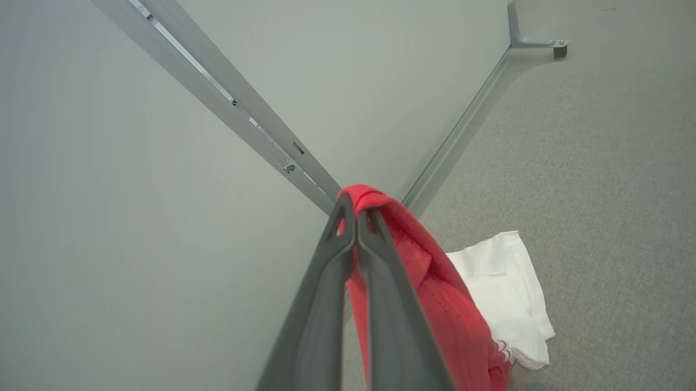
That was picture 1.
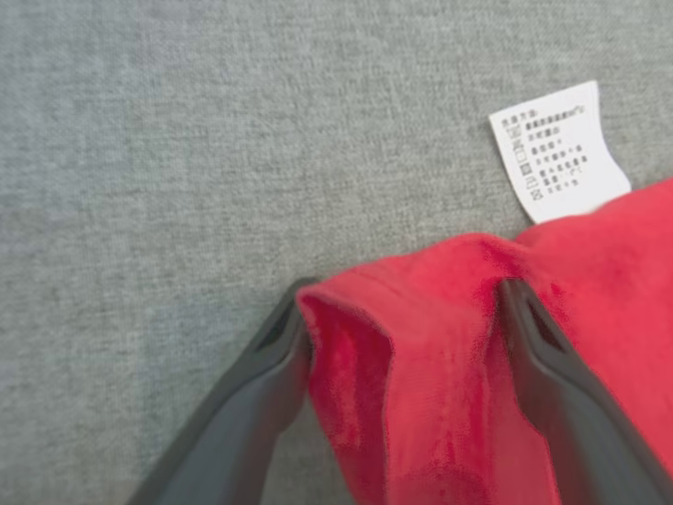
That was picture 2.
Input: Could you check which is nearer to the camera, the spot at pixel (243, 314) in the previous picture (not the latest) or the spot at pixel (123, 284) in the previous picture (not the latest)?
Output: The spot at pixel (123, 284) in the previous picture (not the latest) sits closer.
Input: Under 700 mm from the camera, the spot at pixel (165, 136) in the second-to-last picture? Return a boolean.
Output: True
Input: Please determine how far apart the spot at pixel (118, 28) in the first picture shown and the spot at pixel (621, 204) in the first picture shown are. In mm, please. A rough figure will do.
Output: Somewhere around 681 mm.
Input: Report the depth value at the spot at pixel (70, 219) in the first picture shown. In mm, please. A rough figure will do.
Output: 338 mm, roughly.
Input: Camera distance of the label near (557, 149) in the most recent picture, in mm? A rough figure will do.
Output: Somewhere near 104 mm.
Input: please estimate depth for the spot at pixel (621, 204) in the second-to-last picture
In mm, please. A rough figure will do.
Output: Roughly 333 mm from the viewpoint.
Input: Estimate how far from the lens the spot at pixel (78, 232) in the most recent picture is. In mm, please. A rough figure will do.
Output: The spot at pixel (78, 232) in the most recent picture sits about 97 mm away.
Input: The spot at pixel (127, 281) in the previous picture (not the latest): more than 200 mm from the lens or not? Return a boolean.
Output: True
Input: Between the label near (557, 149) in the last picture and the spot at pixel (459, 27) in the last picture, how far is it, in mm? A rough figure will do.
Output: Roughly 39 mm.
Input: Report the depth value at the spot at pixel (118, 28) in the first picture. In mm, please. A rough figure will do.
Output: Its depth is about 315 mm.
